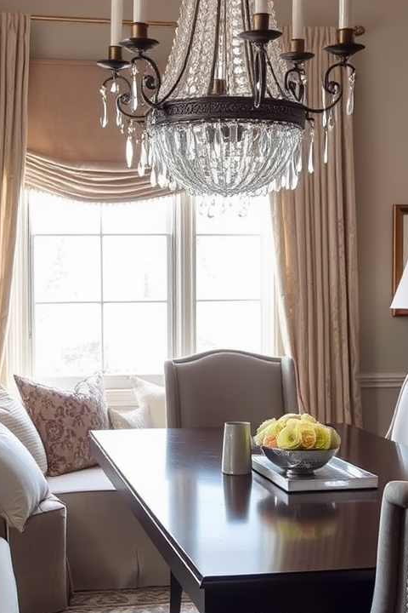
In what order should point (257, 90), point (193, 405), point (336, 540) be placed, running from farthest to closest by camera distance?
1. point (193, 405)
2. point (257, 90)
3. point (336, 540)

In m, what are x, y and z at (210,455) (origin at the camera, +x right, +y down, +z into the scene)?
(0.02, 0.50, 3.18)

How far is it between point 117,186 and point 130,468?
2.19 meters

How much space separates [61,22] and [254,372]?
6.65 ft

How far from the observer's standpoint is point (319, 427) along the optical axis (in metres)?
2.67

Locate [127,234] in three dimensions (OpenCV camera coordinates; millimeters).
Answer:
(-398, -373, 5002)

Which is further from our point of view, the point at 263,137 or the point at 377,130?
the point at 377,130

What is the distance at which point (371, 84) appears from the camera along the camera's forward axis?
5088mm

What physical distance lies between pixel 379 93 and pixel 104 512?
8.56 feet

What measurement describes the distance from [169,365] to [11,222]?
3.80 ft

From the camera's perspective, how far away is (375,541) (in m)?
2.04

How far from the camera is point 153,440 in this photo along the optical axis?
347 centimetres

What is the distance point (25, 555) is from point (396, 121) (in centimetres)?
295

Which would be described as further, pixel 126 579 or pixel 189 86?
pixel 126 579

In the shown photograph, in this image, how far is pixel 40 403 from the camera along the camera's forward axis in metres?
4.40

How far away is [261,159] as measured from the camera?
9.23ft

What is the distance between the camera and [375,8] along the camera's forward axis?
16.7ft

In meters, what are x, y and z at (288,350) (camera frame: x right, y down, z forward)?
(0.44, 0.23, 4.95)

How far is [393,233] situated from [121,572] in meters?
2.28

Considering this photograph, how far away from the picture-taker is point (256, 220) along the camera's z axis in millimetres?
5141

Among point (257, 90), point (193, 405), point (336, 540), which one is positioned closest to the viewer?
point (336, 540)

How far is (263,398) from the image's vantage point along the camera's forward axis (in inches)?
165

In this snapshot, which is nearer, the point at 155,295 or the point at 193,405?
the point at 193,405
